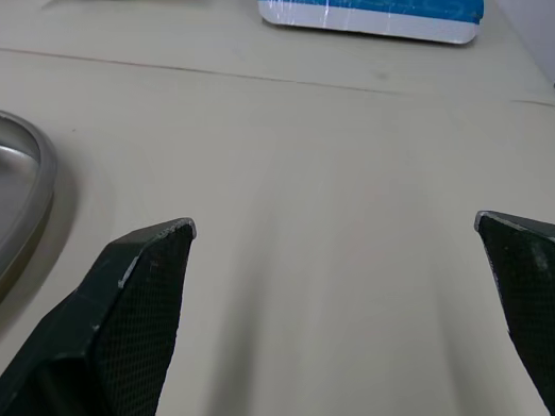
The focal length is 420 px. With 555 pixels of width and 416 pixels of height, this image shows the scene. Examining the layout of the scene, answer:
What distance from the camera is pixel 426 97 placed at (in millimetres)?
289

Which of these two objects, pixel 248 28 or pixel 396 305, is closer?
pixel 396 305

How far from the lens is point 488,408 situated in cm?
13.6

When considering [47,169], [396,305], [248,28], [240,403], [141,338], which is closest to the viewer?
[141,338]

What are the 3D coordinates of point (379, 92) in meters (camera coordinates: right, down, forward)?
(0.072, -0.082, 0.290)

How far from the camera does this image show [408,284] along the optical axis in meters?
0.173

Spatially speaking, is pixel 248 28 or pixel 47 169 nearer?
pixel 47 169

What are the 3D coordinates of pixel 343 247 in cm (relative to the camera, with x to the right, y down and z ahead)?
(3.0, 1.8, 18.7)

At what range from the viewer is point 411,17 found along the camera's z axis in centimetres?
34.1

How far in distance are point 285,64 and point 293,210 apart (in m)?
0.156

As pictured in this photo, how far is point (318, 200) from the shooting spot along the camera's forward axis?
0.209 m

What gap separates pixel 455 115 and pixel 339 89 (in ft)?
0.266

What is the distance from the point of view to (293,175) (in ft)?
0.727

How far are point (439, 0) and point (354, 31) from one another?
0.075 meters

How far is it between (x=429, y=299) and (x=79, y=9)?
1.206ft

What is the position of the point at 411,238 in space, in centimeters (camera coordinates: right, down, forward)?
(6.3, 1.4, 19.2)

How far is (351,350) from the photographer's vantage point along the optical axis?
5.96 inches

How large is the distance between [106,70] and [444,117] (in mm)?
234

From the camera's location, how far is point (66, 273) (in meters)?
0.171

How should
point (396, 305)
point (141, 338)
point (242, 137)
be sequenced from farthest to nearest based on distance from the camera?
point (242, 137)
point (396, 305)
point (141, 338)

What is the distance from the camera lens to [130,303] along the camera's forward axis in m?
0.068

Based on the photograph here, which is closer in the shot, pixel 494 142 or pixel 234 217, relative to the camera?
pixel 234 217

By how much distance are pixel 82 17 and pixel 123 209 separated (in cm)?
23.9
